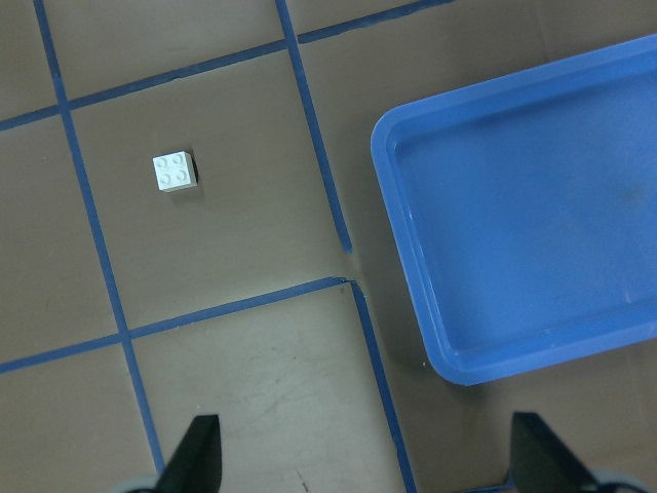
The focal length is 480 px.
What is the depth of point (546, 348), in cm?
44.1
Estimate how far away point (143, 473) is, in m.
0.485
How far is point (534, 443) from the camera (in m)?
0.128
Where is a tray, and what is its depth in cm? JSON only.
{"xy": [518, 177], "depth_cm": 46.4}
